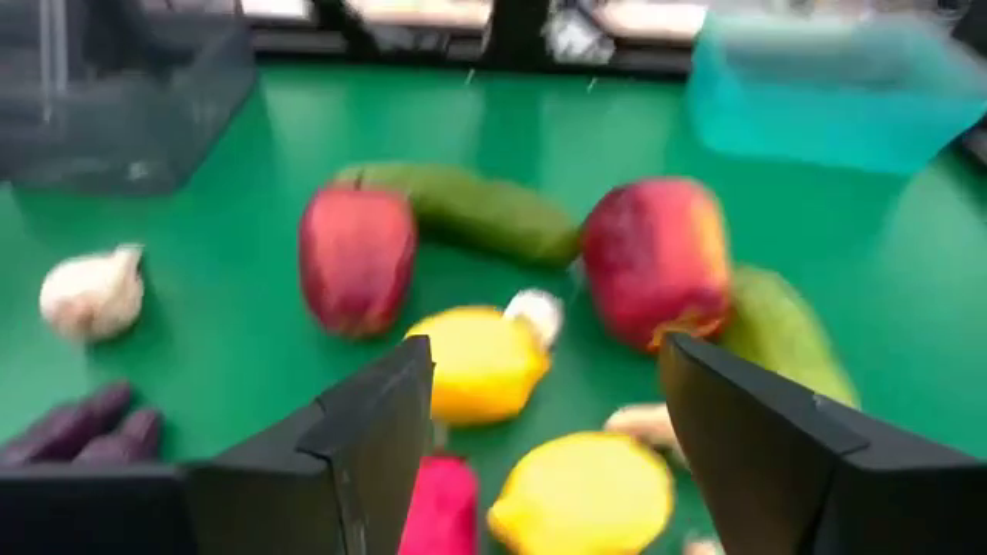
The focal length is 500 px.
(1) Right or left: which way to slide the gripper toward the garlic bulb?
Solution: left
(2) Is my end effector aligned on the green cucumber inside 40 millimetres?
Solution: yes
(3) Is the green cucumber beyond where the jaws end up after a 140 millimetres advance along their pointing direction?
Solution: yes
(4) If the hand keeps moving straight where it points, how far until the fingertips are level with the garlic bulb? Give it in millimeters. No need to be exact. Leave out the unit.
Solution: 129
